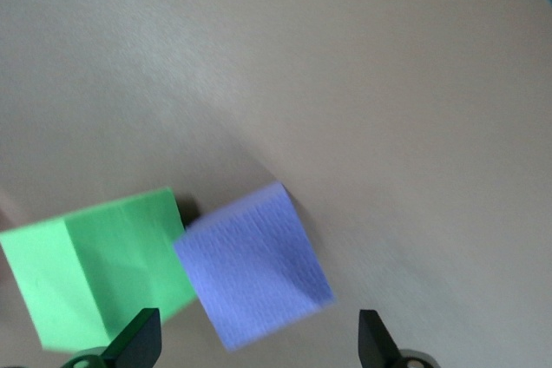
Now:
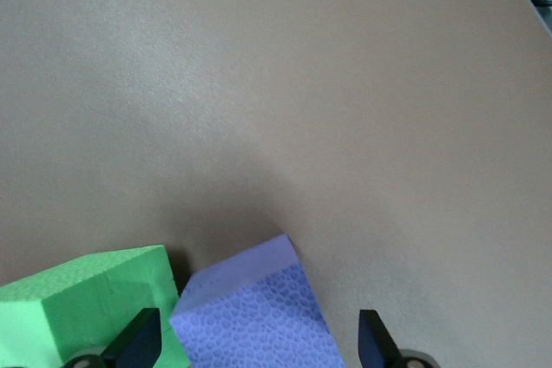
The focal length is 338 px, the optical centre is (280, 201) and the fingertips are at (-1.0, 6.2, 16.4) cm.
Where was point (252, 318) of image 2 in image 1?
[245, 244]
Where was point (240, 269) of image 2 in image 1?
[237, 206]
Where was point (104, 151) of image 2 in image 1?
[112, 108]
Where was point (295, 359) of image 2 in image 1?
[285, 282]
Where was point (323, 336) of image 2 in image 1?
[311, 262]
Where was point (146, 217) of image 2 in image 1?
[152, 168]
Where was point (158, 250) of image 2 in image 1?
[166, 192]
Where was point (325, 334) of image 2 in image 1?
[312, 260]
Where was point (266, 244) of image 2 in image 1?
[263, 189]
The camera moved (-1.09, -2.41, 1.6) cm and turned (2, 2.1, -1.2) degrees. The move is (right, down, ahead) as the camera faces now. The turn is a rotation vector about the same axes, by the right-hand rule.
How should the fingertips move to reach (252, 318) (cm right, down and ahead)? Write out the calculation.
In image 1: (245, 244)
Lens distortion: small
Without the rotation = (245, 244) rotated by (-2, -2.1, 1.2) degrees = (231, 255)
Parallax in y = 255 - 318 = -63 px
Pixels from centre = 255 - 201 = 54 px
Depth = (focal length * move down - pixels from centre * move ahead) / parallax = (338 * (-2.41) - 54 * 1.6) / (-63) = (-814.58 - 86.4) / (-63) = -900.98 / (-63) = 14.3 cm
Right of the camera = (x - centre x) * depth / focal length = (252 - 280) * 14.3 / 338 = -1.2 cm
Down from the camera = (y - centre y) * depth / focal length = (318 - 201) * 14.3 / 338 = 5.0 cm
Offset = (right, down, depth) - fingertips = (-1.2, 5.0, 14.3) - (-1.0, 6.2, 16.4) = (-0.2, -1.2, -2.1) cm
If I closed now, would that point be between the fingertips? maybe
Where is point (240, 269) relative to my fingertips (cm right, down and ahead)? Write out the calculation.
In image 1: (237, 206)
Lens distortion: small
Without the rotation = (237, 206) rotated by (-2, -2.1, 1.2) degrees = (224, 217)
Parallax in y = 217 - 269 = -52 px
Pixels from centre = 217 - 201 = 16 px
Depth = (focal length * move down - pixels from centre * move ahead) / parallax = (338 * (-2.41) - 16 * 1.6) / (-52) = (-814.58 - 25.6) / (-52) = -840.18 / (-52) = 16.2 cm
Right of the camera = (x - centre x) * depth / focal length = (240 - 280) * 16.2 / 338 = -1.9 cm
Down from the camera = (y - centre y) * depth / focal length = (269 - 201) * 16.2 / 338 = 3.3 cm
Offset = (right, down, depth) - fingertips = (-1.9, 3.3, 16.2) - (-1.0, 6.2, 16.4) = (-0.9, -2.9, -0.2) cm
If I closed now, would that point be between the fingertips? no
